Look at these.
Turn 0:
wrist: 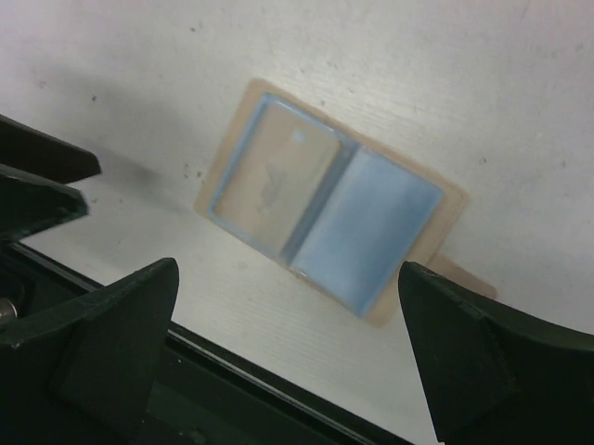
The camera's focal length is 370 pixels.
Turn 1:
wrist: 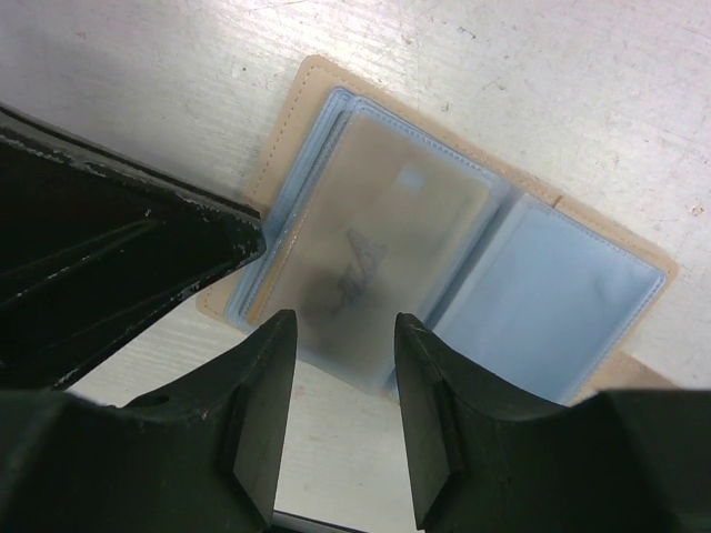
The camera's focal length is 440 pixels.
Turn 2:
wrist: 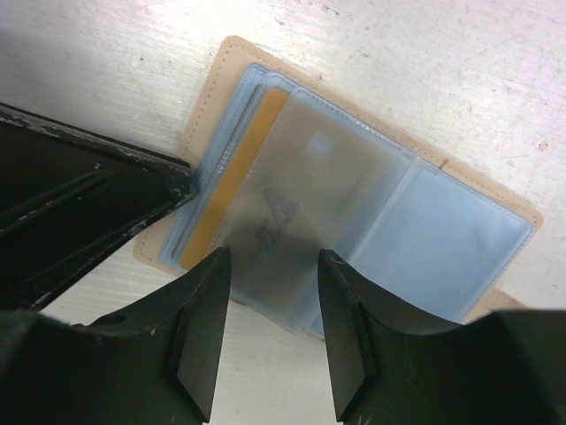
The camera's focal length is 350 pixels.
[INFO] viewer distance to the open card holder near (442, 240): 6.5 inches
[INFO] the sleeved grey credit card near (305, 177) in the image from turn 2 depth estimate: 6.0 inches
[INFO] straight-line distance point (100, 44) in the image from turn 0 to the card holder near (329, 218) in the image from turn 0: 8.7 inches
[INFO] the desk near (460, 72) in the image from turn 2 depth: 5.6 inches
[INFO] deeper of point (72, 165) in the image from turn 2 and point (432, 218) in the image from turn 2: point (432, 218) in the image from turn 2
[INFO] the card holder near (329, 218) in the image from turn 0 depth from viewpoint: 9.5 inches
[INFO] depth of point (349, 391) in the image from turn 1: 7.4 inches
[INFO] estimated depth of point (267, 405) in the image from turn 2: 7.5 inches
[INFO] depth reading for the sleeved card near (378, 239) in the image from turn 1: 6.4 inches
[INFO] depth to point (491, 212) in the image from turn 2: 6.4 inches
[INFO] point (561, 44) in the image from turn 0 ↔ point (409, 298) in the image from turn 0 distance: 7.1 inches
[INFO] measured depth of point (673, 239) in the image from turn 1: 6.6 inches
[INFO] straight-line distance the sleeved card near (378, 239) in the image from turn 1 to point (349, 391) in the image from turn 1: 2.7 inches
